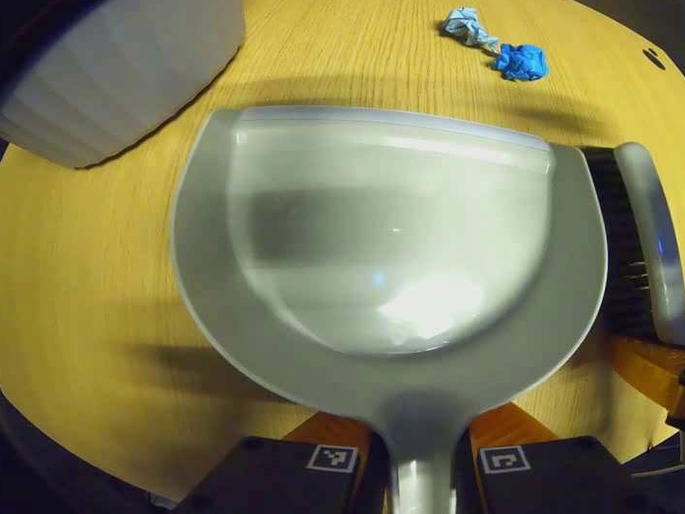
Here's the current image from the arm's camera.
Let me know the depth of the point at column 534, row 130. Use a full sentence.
Looking through the camera, the point at column 534, row 130 is about 6.5 inches away.

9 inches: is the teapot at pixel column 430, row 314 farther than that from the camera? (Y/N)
I can't answer that: there isn't a teapot in the photo.

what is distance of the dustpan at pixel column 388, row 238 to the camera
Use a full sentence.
The range from the camera to the dustpan at pixel column 388, row 238 is 5.7 inches.

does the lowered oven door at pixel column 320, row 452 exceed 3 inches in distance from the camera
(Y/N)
This photo doesn't show any lowered oven door.

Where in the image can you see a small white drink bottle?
I don't see any small white drink bottle in this image.

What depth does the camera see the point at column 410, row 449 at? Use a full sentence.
From where the picture was taken, the point at column 410, row 449 is about 3.6 inches away.

